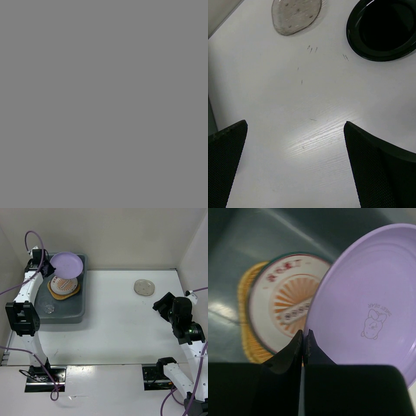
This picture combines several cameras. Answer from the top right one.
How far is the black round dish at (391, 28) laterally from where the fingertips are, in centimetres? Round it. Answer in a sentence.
The side-to-side move that centers the gripper on the black round dish at (391, 28) is 18 centimetres to the right.

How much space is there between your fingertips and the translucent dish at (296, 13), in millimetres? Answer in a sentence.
From the end effector fingertips to the translucent dish at (296, 13) it is 388 millimetres.

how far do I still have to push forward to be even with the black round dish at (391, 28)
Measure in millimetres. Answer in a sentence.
The fingertips would come level with the black round dish at (391, 28) after a forward move of 239 millimetres.

